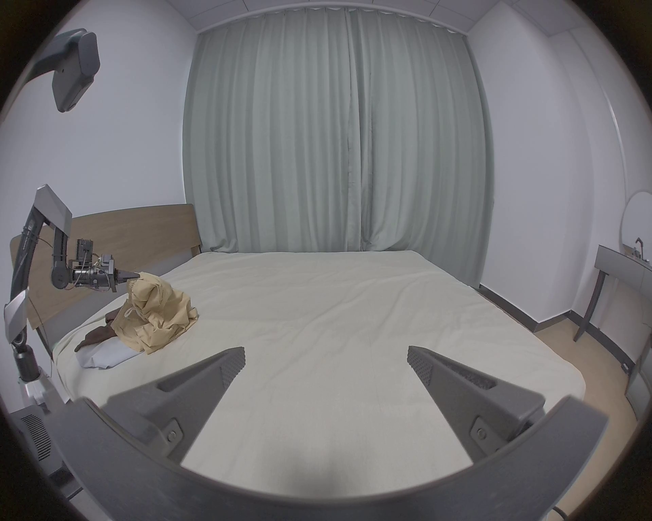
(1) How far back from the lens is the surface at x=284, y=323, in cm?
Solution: 56
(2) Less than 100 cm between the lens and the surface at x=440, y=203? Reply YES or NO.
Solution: NO
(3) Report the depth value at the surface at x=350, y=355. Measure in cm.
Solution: 42
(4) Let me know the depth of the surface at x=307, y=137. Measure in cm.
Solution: 120
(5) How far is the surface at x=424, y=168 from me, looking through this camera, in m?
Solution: 1.20
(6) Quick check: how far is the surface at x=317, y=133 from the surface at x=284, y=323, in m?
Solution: 1.35
